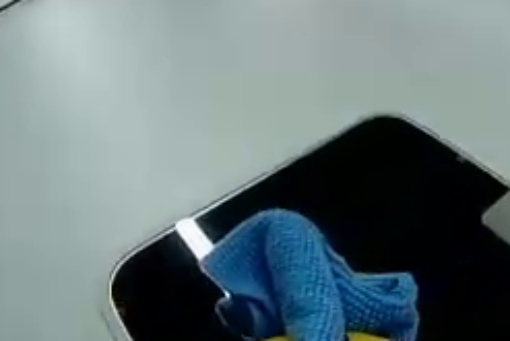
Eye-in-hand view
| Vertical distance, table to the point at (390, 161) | 0 mm |
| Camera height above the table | 132 mm |
